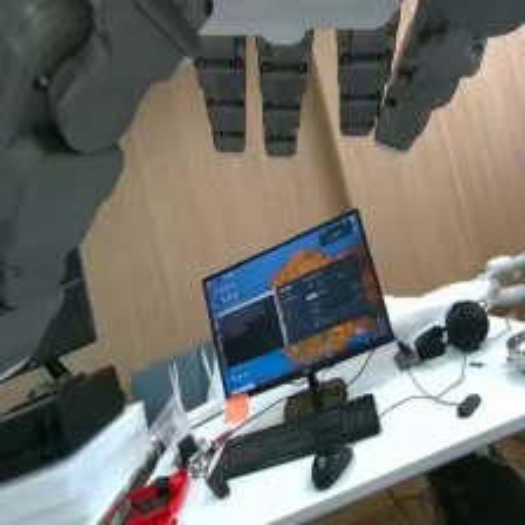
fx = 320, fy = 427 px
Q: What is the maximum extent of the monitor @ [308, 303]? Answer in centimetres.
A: 54.6
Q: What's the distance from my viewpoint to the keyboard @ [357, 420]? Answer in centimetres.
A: 78.7
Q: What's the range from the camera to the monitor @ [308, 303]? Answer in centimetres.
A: 101.5
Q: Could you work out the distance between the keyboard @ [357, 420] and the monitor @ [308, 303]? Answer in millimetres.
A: 314
